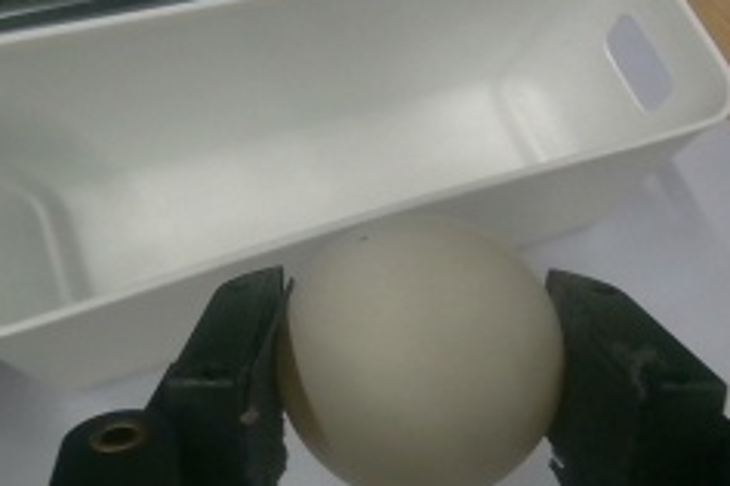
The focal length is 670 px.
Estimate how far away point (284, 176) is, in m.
0.312
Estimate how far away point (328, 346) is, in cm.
8.8
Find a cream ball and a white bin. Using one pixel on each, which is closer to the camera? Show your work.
Cream ball: at (414, 361), depth ≈ 8.4 cm
White bin: at (312, 118), depth ≈ 31.0 cm
Compare the depths: 8.4 < 31.0
Answer: cream ball
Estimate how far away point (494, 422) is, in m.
0.085
